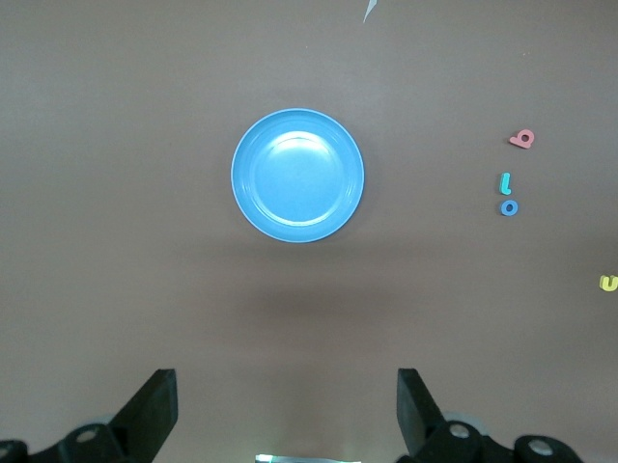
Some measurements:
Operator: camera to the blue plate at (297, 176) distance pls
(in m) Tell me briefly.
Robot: The z-distance from the camera to the blue plate at (297, 176) is 0.571 meters.
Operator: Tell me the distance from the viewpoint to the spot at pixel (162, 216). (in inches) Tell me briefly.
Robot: Looking through the camera, the spot at pixel (162, 216) is about 23.5 inches away.
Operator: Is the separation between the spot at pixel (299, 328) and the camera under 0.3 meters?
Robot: No
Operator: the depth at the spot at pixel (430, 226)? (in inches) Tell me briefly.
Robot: The camera is separated from the spot at pixel (430, 226) by 23.0 inches.
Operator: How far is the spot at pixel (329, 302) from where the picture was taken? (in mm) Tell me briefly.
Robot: The range from the camera to the spot at pixel (329, 302) is 611 millimeters.
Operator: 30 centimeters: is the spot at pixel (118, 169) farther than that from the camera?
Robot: Yes
